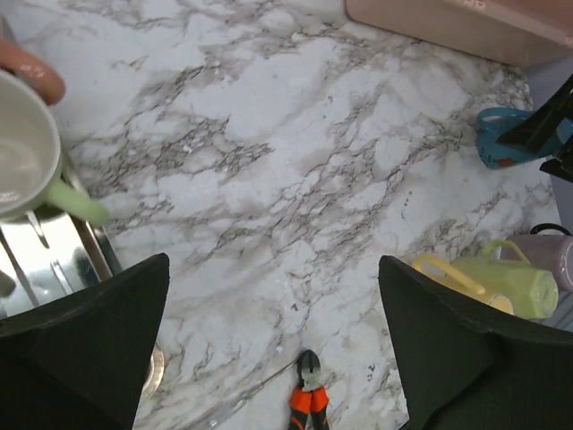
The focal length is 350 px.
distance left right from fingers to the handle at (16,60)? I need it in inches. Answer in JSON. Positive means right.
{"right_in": -6.0}
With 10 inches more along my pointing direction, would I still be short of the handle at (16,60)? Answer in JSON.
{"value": false}
